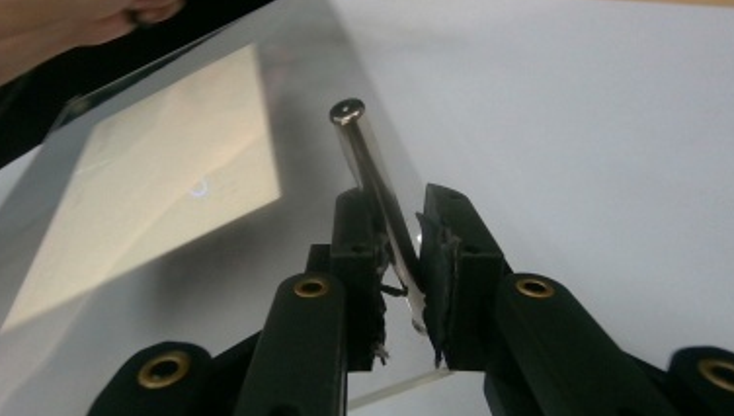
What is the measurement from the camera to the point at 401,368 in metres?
0.174

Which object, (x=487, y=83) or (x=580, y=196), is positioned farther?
(x=487, y=83)

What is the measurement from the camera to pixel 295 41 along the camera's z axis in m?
0.447

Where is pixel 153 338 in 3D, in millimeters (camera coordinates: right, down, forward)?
(-115, 71, 225)

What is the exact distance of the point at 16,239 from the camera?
346 mm

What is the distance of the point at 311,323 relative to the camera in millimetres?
65

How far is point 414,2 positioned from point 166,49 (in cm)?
35.2

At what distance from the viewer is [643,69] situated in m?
0.253

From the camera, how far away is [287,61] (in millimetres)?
416

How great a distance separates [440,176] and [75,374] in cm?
22.9

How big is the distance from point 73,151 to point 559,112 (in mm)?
461

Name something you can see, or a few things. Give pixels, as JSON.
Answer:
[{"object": "card", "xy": [149, 174]}]

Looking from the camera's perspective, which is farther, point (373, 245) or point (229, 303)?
point (229, 303)

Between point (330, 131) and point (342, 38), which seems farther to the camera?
point (342, 38)

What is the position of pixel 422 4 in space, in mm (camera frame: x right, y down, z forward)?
(54, -198, 412)

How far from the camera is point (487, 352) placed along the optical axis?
79 mm

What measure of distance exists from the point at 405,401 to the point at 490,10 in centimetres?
32.5

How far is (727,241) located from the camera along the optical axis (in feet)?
0.560
